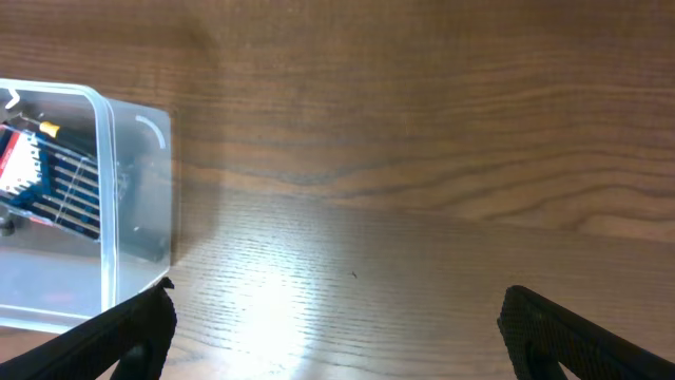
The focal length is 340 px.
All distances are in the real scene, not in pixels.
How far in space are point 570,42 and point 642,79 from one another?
2.51 inches

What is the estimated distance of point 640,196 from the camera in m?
0.28

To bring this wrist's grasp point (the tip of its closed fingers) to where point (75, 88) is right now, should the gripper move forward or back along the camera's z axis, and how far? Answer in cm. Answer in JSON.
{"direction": "forward", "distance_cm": 12.8}

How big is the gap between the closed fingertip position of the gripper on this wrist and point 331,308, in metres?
0.25

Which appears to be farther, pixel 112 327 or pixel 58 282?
pixel 58 282

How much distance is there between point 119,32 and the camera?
1.042 ft

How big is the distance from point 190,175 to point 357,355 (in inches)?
9.44

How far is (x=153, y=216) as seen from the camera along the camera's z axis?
13.33 inches

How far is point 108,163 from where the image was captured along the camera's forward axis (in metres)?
0.24

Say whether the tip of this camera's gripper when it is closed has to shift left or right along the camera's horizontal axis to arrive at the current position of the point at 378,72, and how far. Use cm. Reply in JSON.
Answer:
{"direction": "right", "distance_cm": 3.8}

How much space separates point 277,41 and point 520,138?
0.23 meters

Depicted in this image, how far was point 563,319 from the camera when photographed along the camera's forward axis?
7.3cm

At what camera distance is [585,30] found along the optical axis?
0.882ft

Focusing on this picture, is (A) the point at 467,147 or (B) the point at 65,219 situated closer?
(A) the point at 467,147

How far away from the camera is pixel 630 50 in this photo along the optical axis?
0.877 feet

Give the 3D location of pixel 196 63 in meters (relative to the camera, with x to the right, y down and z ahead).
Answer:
(-0.126, -0.114, 0.313)

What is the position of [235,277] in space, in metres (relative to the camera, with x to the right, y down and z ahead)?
(-0.098, 0.088, 0.341)

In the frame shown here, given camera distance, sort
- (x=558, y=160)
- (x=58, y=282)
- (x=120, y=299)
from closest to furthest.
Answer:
(x=120, y=299), (x=558, y=160), (x=58, y=282)

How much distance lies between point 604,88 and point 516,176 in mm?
96

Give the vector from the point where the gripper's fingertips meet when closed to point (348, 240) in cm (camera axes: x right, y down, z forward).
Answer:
(1.3, 1.3, 22.5)

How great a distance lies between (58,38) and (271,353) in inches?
14.67

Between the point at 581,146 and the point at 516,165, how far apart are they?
0.05 meters

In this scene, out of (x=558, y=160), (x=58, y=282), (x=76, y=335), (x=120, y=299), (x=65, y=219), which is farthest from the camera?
(x=58, y=282)

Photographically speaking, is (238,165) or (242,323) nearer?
(238,165)

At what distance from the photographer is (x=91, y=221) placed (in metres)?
0.33

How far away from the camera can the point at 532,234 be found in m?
0.30

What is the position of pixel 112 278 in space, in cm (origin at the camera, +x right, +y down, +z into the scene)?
(-16.4, 6.6, 25.0)
